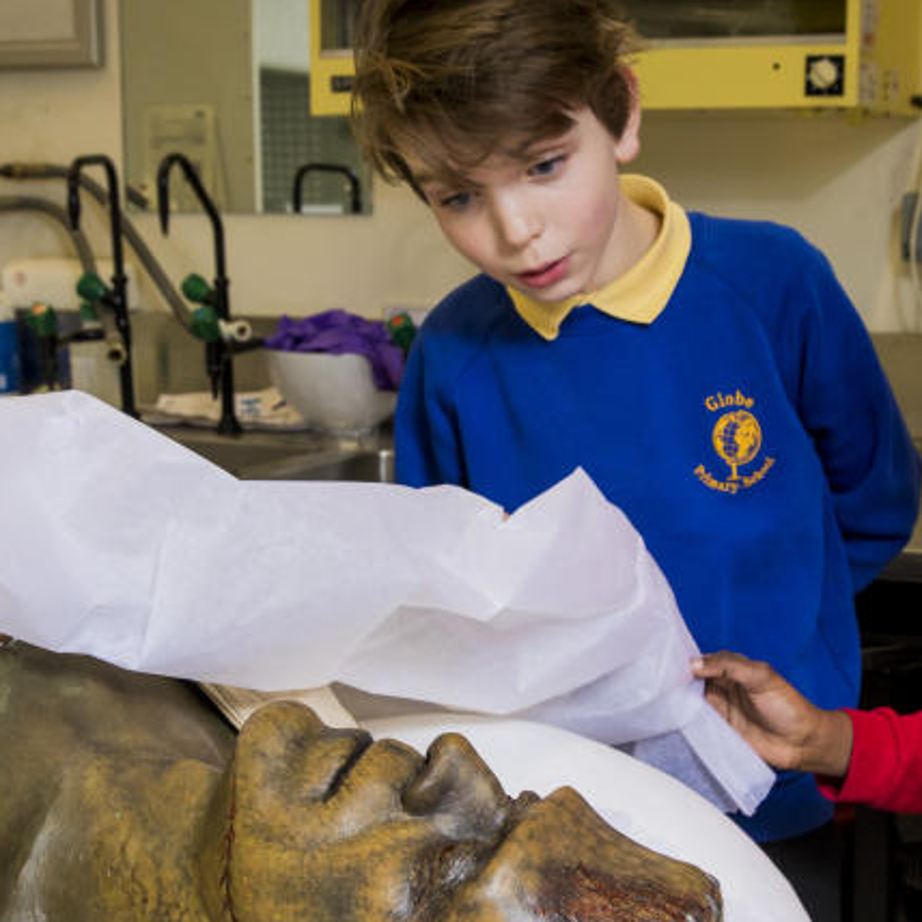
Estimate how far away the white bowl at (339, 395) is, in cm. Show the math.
Edges: (274, 387), (396, 392)
Actual size ≈ 19.1 cm
Size in pixels = √((396 - 274)² + (392 - 387)²) = 122 px
Focal length ≈ 1710 px
Depth = focal length · actual size / size in pixels = 1710 · 19.1 / 122 = 267.7 cm
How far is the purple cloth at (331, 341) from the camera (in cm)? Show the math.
Edges: (278, 320), (405, 363)
Actual size ≈ 21.1 cm
Size in pixels = √((405 - 278)² + (363 - 320)²) = 134 px
Depth = focal length · actual size / size in pixels = 1710 · 21.1 / 134 = 269.3 cm
